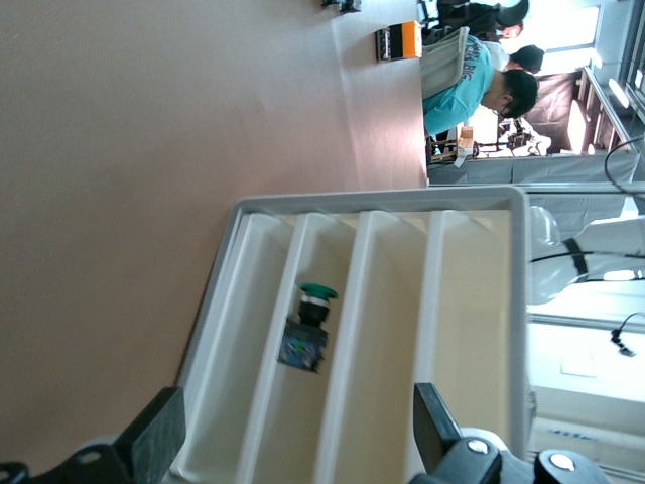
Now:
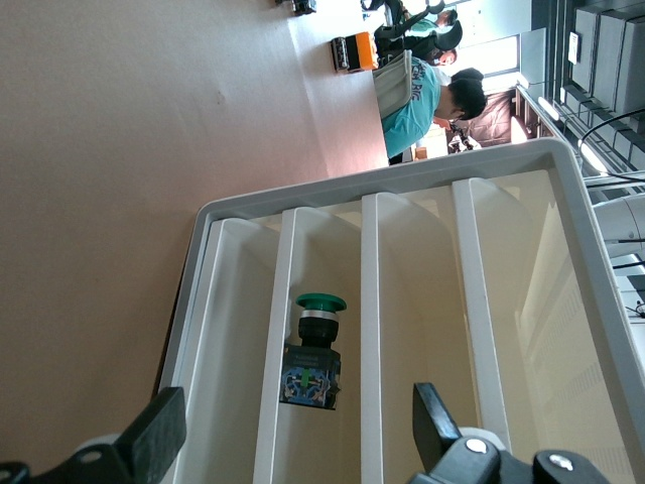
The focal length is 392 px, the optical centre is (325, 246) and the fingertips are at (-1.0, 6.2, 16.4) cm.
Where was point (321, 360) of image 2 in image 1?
[311, 335]
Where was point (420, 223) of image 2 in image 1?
[408, 235]
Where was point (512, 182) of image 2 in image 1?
[483, 214]
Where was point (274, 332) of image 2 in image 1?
[279, 310]
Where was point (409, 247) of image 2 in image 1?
[400, 252]
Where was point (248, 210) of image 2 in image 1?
[272, 208]
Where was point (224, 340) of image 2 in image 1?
[243, 308]
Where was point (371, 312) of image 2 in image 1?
[351, 306]
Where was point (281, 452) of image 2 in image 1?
[275, 398]
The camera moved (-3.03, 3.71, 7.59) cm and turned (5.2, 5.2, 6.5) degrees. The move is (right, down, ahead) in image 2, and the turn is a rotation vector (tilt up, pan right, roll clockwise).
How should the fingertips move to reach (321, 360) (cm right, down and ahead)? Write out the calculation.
Match in image 1: (311, 335)
Lens distortion: small
With the camera's turn undone = (311, 335) rotated by (-5.2, -5.2, -6.5) degrees = (287, 377)
Shift in x = 287 - 321 = -34 px
Pixels from centre = 287 - 325 = -38 px
Depth = (focal length · move right - pixels from centre · move ahead) / shift = (392 · (-3.03) - (-38) · 7.59) / (-34) = (-1187.76 - (-288.42)) / (-34) = -899.34 / (-34) = 26.5 cm
Right of the camera = (x - centre x) · depth / focal length = (321 - 325) · 26.5 / 392 = -0.3 cm
Down from the camera = (y - centre y) · depth / focal length = (360 - 246) · 26.5 / 392 = 7.7 cm
From the fingertips = (right, down, depth) - fingertips = (-0.3, 7.7, 26.5) - (-1.0, 6.2, 16.4) = (0.7, 1.5, 10.1) cm
Is that point where the fingertips would close? no
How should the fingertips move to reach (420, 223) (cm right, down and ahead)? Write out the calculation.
Match in image 1: (408, 235)
Lens distortion: small
With the camera's turn undone = (408, 235) rotated by (-5.2, -5.2, -6.5) degrees = (372, 263)
Shift in x = 372 - 420 = -48 px
Pixels from centre = 372 - 325 = 47 px
Depth = (focal length · move right - pixels from centre · move ahead) / shift = (392 · (-3.03) - 47 · 7.59) / (-48) = (-1187.76 - 356.73) / (-48) = -1544.49 / (-48) = 32.2 cm
Right of the camera = (x - centre x) · depth / focal length = (420 - 325) · 32.2 / 392 = 7.8 cm
Down from the camera = (y - centre y) · depth / focal length = (223 - 246) · 32.2 / 392 = -1.9 cm
From the fingertips = (right, down, depth) - fingertips = (7.8, -1.9, 32.2) - (-1.0, 6.2, 16.4) = (8.8, -8.1, 15.8) cm
Is that point where the fingertips would close? no
